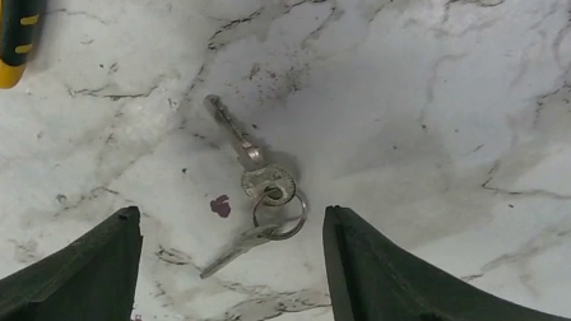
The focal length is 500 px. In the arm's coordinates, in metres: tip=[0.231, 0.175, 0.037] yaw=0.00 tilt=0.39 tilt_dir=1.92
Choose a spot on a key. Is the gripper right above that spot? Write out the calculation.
Key: at (255, 237)
Where the gripper would land: (248, 176)
Offset right in the image ≈ 0.002 m
Offset up in the image ≈ -0.026 m
Image right, in the arm's axes = (cos(yaw), sin(yaw)) = (cos(0.00), sin(0.00)) = (1.000, 0.000)
Image up, in the arm's axes = (-sin(yaw), cos(yaw)) = (0.000, 1.000)
Move = offset right × image right + offset up × image up = 0.002 × (1.000, 0.000) + (-0.026) × (0.000, 1.000) = (0.002, -0.026) m
Target = tip + move = (0.231, 0.175) + (0.002, -0.026) = (0.233, 0.149) m
Distance to move = √(0.002² + (-0.026)²) = 0.026 m
Lined up (within 0.02 m)? 0.026 ≥ 0.02, so no
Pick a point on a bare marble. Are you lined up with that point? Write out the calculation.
Bare marble: at (425, 18)
Where the gripper would land: (248, 176)
Offset right in the image ≈ 0.051 m
Offset up in the image ≈ 0.055 m
Image right, in the arm's axes = (cos(yaw), sin(yaw)) = (cos(0.00), sin(0.00)) = (1.000, 0.000)
Image up, in the arm's axes = (-sin(yaw), cos(yaw)) = (0.000, 1.000)
Move = offset right × image right + offset up × image up = 0.051 × (1.000, 0.000) + 0.055 × (0.000, 1.000) = (0.051, 0.055) m
Target = tip + move = (0.231, 0.175) + (0.051, 0.055) = (0.282, 0.230) m
Distance to move = √(0.051² + 0.055²) = 0.075 m
Lined up (within 0.02 m)? 0.075 ≥ 0.02, so no
